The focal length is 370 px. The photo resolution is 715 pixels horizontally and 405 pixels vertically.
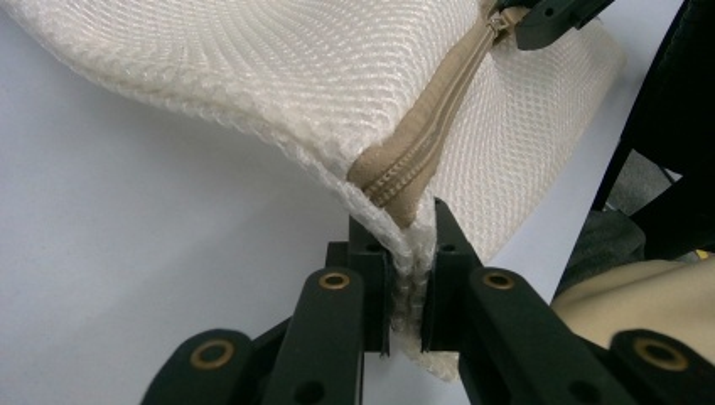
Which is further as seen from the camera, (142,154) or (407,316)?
(142,154)

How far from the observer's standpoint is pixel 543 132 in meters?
0.164

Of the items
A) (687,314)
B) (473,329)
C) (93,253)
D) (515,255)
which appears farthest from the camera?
(687,314)

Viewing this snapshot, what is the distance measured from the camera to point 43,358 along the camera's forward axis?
8.1 centimetres

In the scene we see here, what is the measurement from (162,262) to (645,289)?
256 mm

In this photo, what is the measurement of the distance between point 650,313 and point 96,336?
25.8 centimetres

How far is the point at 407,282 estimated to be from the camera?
0.078m

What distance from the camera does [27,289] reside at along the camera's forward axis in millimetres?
86

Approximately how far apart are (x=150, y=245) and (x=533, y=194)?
5.48 inches

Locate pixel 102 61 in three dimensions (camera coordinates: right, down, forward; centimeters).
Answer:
(-6.4, -3.5, 9.1)

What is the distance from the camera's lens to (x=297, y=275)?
0.362 feet

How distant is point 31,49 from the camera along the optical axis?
0.368ft

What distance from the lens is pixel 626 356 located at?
0.169 feet

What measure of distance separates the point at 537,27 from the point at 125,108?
0.147 metres

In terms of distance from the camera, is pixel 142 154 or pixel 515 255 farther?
pixel 515 255

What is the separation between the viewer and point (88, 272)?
0.301 ft

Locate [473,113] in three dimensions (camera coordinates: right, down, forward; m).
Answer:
(0.045, -0.035, 0.143)
